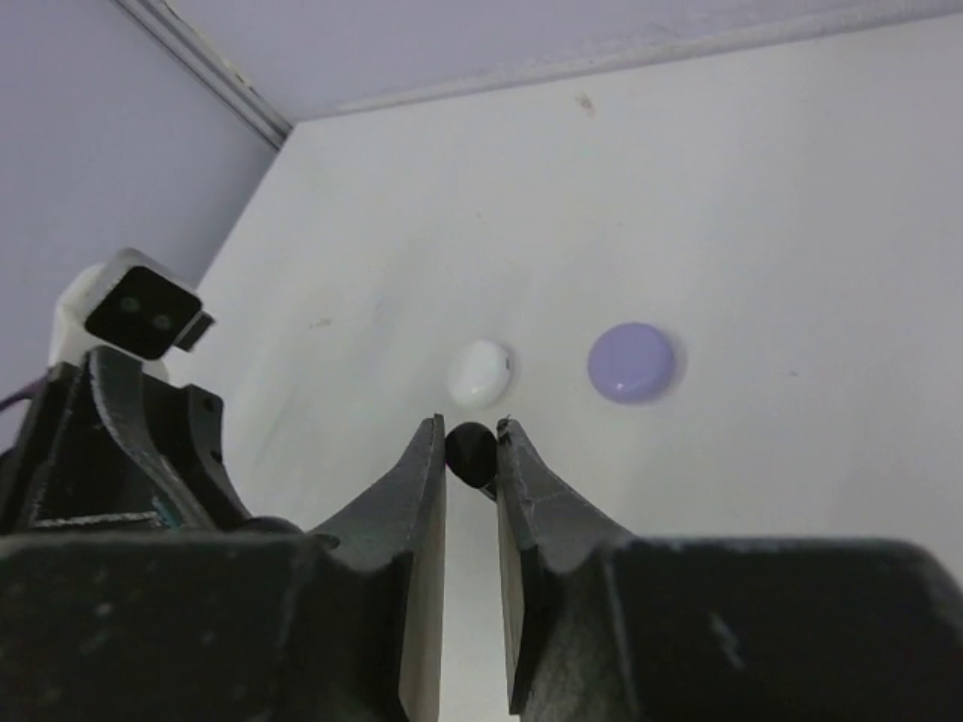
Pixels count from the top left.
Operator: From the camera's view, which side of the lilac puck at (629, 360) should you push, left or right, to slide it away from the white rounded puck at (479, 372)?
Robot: left
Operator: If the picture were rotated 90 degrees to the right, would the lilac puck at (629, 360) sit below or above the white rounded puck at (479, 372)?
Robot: below
